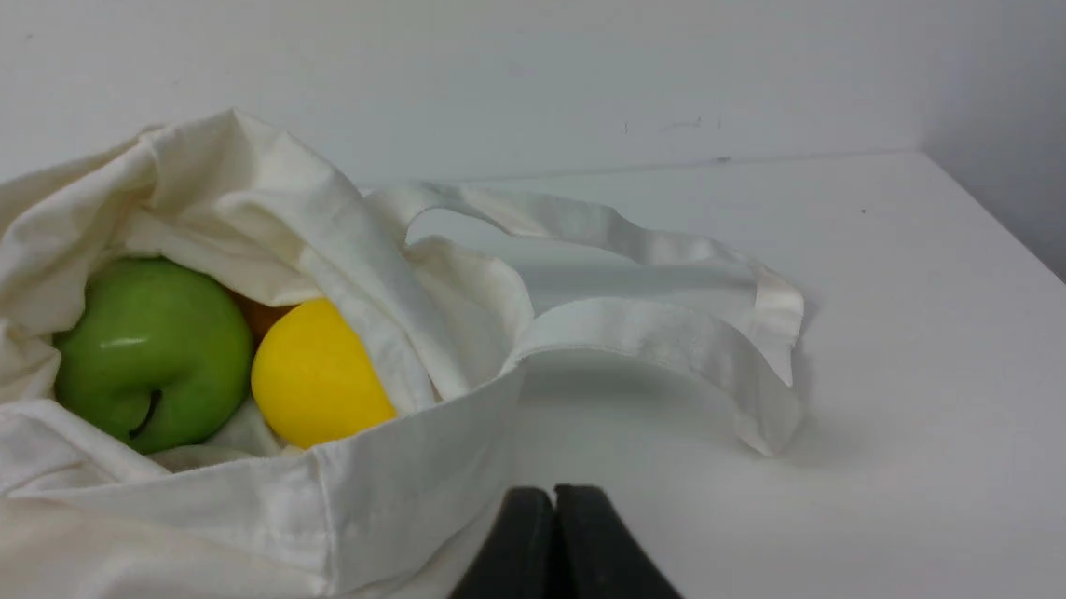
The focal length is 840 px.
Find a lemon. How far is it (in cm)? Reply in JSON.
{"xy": [316, 374], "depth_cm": 32.3}
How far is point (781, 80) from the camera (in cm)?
54.9
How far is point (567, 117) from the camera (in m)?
0.558
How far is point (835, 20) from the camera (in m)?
0.527
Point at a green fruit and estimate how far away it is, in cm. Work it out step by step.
Location: (153, 353)
Endpoints: (84, 310), (240, 405)
Apparent span = √((240 − 84)² + (405 − 310)²) = 183 px
True span ≈ 6.9 cm
Depth = focal length × true span / apparent span = 840 × 6.9 / 183 = 31.7 cm
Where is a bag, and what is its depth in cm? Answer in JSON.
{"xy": [221, 530], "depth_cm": 24.9}
